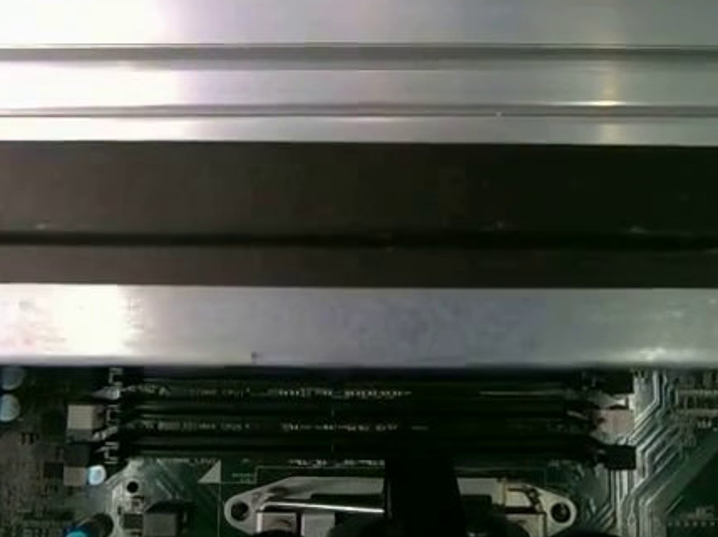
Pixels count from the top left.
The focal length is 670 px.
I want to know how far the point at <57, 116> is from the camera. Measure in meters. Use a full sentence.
From the viewpoint of this photo, the point at <57, 116> is 0.234 m away.
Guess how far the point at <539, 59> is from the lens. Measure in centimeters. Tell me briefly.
The depth of the point at <539, 59> is 23.0 cm.
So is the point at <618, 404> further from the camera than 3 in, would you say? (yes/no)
yes
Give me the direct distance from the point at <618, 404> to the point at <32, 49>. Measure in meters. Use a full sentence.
The segment joining the point at <618, 404> and the point at <32, 49> has a length of 0.227 m.
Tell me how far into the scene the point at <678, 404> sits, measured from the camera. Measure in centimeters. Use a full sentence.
Seen from the camera, the point at <678, 404> lies at a depth of 19.9 cm.
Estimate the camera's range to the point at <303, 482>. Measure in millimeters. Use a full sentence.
In this image, the depth of the point at <303, 482> is roughly 199 mm.
